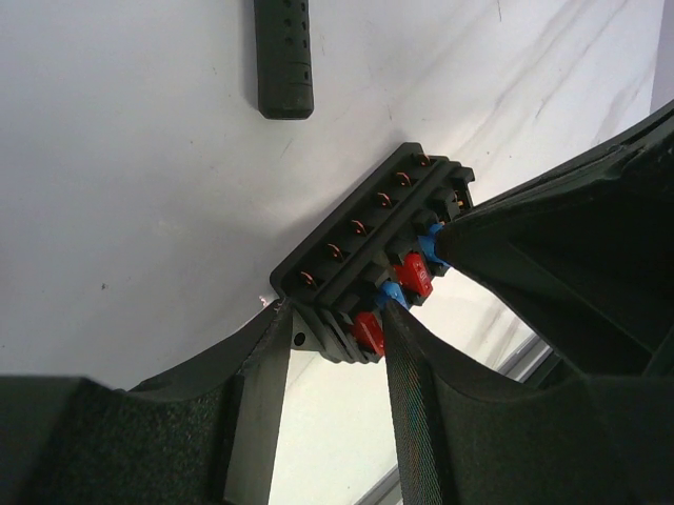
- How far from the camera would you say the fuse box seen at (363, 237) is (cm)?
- 16.1 cm.
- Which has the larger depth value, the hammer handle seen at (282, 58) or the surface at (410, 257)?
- The surface at (410, 257).
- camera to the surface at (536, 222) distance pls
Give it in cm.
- 11.7 cm.
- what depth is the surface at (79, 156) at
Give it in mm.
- 107 mm.
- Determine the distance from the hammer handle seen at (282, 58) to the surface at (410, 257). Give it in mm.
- 81 mm.
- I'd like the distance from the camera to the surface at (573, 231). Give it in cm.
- 11.0 cm.
